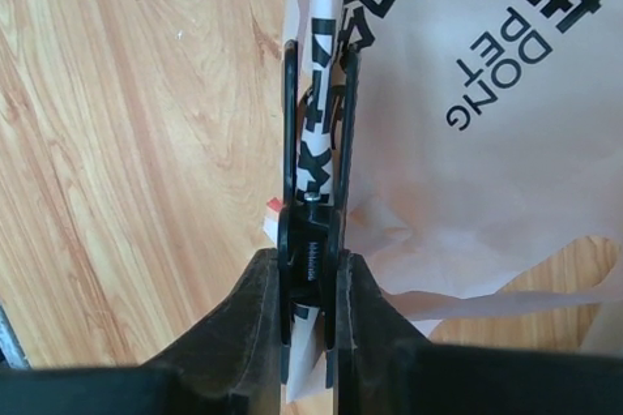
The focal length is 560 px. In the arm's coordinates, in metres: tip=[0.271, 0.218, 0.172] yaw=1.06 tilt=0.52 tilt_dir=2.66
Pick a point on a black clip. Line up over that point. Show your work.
Black clip: pixel (312, 221)
Spot straight below the gripper: (302, 127)
Gap right in the picture ≈ 0.008 m
Gap up in the picture ≈ 0.016 m, ignoring height (the point only appears below the landing spot because of the viewpoint)
Picture right, in the arm's axes = (cos(yaw), sin(yaw)) = (cos(1.06), sin(1.06)) = (0.489, 0.872)
Picture up, in the arm's axes = (-sin(yaw), cos(yaw)) = (-0.872, 0.489)
Move = gap right * picture right + gap up * picture up = 0.008 * (0.489, 0.872) + 0.016 * (-0.872, 0.489) = (-0.010, 0.015) m
Target = tip + move = (0.271, 0.218) + (-0.010, 0.015) = (0.261, 0.233) m
Distance to move = sqrt((-0.010)^2 + 0.015^2) = 0.018 m
Lined up before the move (within 0.02 m)? 0.018 < 0.02, so yes
